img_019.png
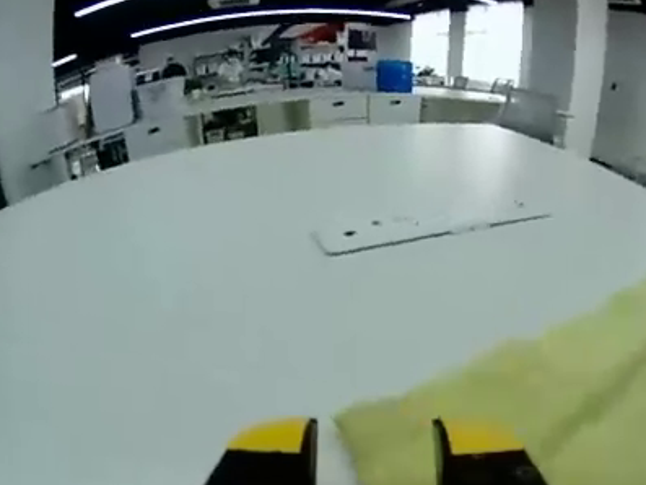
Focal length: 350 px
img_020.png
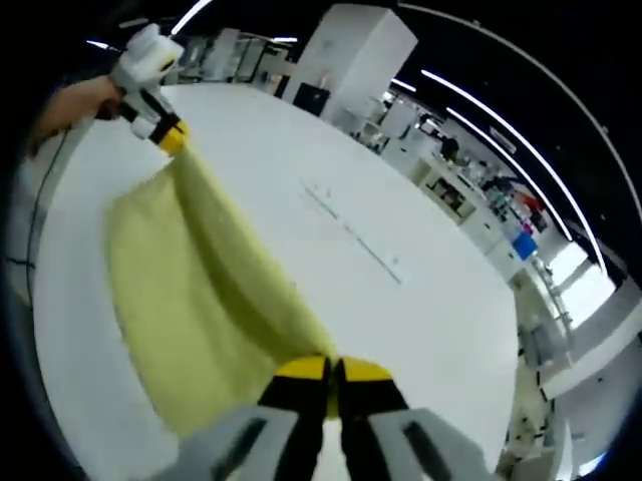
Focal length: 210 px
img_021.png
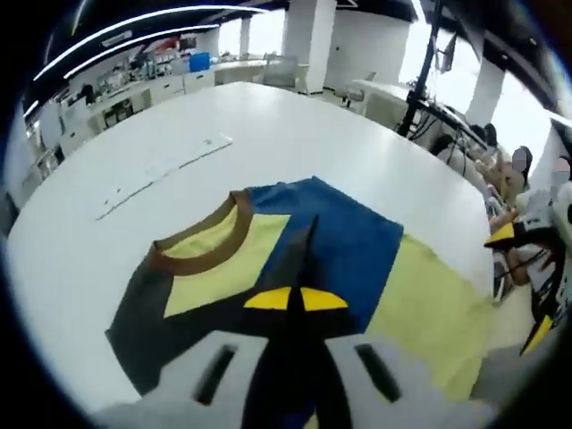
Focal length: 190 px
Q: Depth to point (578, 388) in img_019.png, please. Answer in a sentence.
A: In camera coordinates, point (578, 388) in img_019.png has a depth of 144 mm.
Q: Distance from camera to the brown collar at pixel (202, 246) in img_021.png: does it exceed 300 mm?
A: No.
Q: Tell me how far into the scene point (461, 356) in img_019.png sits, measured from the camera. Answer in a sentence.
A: Point (461, 356) in img_019.png lies at roughly 187 mm from the camera.
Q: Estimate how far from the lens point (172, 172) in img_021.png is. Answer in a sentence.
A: The range from the camera to point (172, 172) in img_021.png is 266 mm.
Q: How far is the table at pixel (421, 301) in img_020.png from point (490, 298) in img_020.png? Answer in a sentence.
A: The straight-line distance between the table at pixel (421, 301) in img_020.png and point (490, 298) in img_020.png is 337 mm.
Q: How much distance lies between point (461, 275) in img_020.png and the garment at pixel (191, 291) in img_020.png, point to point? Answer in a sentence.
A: As the crow flies, point (461, 275) in img_020.png to the garment at pixel (191, 291) in img_020.png is 576 mm.
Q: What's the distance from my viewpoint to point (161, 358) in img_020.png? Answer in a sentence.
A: Point (161, 358) in img_020.png lies at roughly 120 mm from the camera.
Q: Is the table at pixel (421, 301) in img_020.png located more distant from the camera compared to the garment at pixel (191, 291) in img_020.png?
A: Yes.
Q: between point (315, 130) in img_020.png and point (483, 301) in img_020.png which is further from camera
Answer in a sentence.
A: Between point (315, 130) in img_020.png and point (483, 301) in img_020.png, the one lying at greater depth is point (315, 130) in img_020.png.
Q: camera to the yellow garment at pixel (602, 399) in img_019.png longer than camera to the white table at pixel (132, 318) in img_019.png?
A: No.
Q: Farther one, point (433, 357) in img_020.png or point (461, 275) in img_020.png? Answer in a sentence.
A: Measured from the camera, the farther of point (433, 357) in img_020.png and point (461, 275) in img_020.png is point (461, 275) in img_020.png.
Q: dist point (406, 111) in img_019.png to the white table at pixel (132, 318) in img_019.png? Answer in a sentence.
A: The segment joining point (406, 111) in img_019.png and the white table at pixel (132, 318) in img_019.png has a length of 2372 mm.
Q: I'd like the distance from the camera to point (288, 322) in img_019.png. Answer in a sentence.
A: The image puts point (288, 322) in img_019.png at a depth of 226 mm.
